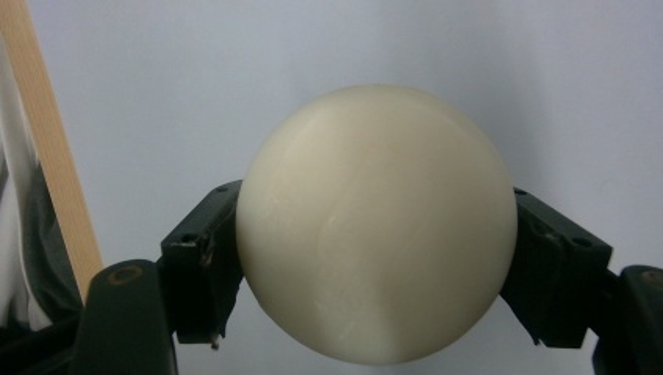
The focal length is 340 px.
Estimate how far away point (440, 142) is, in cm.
6.1
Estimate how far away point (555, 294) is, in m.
0.066
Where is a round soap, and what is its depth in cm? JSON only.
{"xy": [376, 207], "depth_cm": 5.9}
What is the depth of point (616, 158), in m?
0.178
